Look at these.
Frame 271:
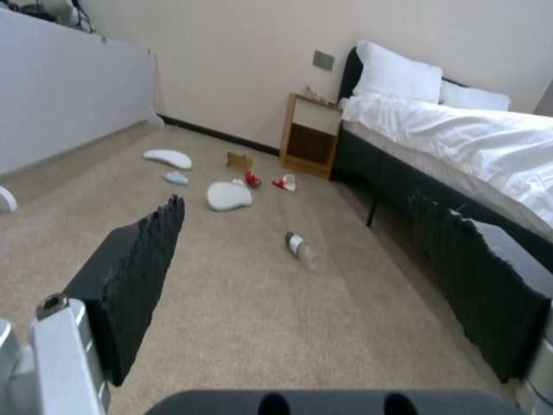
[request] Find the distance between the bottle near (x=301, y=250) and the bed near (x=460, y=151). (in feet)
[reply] 2.1 ft
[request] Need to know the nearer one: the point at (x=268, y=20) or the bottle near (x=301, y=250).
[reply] the bottle near (x=301, y=250)
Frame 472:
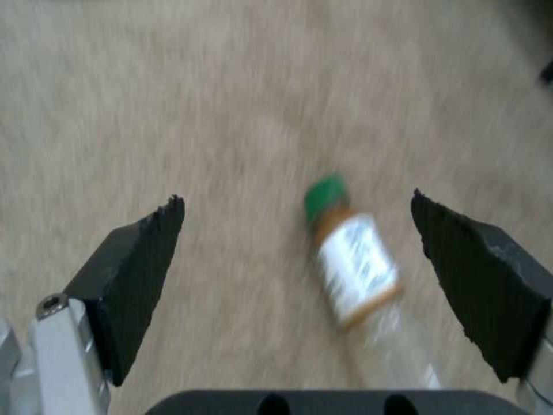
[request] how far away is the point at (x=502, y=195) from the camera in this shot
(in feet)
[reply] 1.4 ft
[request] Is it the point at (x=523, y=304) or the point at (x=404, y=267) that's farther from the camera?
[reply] the point at (x=404, y=267)
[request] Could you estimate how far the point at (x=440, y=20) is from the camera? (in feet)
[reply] 2.3 ft
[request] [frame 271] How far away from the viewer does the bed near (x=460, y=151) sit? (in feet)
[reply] 3.3 ft
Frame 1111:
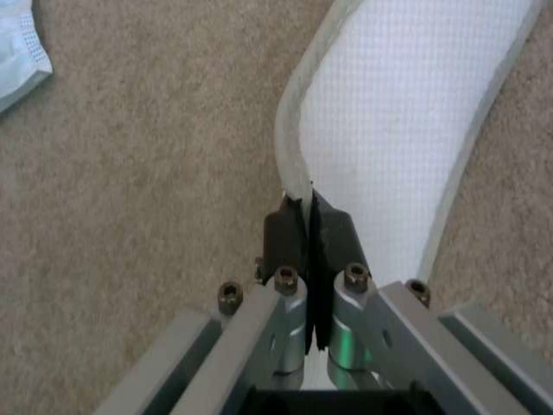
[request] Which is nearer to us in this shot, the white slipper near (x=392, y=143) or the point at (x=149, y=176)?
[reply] the white slipper near (x=392, y=143)
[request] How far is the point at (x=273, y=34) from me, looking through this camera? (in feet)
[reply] 0.6 ft
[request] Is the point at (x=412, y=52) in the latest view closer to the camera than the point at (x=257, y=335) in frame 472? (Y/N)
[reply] Y
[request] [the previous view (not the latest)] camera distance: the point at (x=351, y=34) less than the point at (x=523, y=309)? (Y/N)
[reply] N
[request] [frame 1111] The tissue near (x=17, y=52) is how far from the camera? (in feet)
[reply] 0.7 ft
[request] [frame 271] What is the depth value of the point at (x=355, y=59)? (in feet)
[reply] 7.8 ft
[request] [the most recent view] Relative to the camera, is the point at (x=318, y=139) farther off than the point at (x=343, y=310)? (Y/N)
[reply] Y
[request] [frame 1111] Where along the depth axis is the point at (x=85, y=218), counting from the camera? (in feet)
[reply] 0.7 ft
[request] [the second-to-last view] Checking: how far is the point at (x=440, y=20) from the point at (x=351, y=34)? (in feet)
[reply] 1.1 ft
